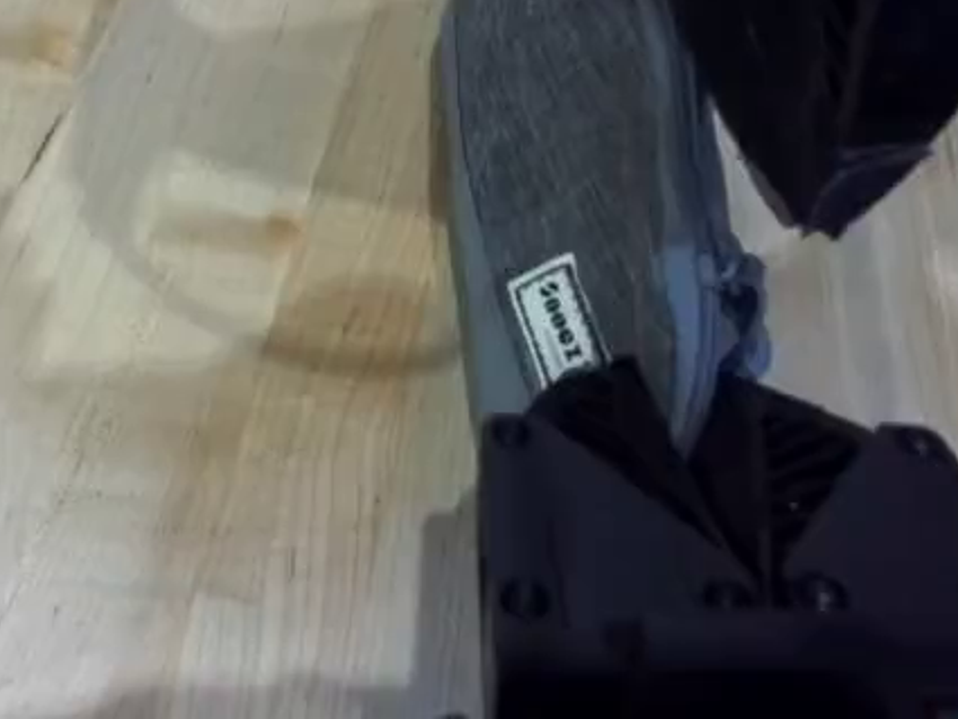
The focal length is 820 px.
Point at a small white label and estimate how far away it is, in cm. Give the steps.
Location: (551, 303)
Edges: (521, 331), (587, 309)
Apparent size = √((587 - 521)² + (331 - 309)²) = 70 px
Real size ≈ 1.9 cm
Depth = focal length · real size / apparent size = 820 · 1.9 / 70 = 22.3 cm
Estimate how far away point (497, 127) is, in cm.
24.6
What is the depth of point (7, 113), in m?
0.281
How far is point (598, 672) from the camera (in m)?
0.099
